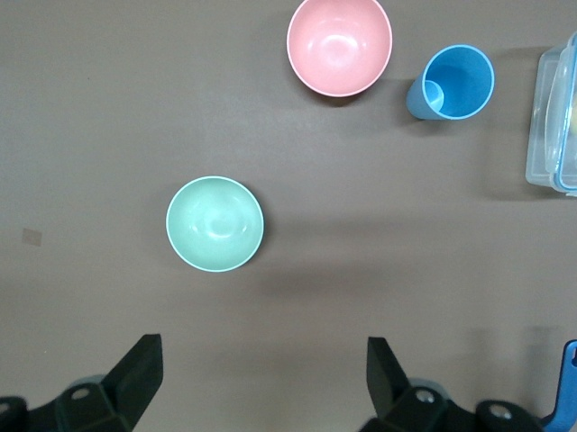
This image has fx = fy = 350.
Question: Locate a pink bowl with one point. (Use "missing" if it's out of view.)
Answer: (340, 45)

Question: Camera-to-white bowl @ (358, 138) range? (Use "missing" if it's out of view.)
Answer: missing

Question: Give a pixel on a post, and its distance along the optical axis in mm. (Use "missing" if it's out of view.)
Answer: missing

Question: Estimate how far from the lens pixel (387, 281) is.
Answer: 545 mm

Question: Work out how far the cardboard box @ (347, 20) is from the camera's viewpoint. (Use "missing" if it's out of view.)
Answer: missing

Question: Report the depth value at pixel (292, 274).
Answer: 547 mm

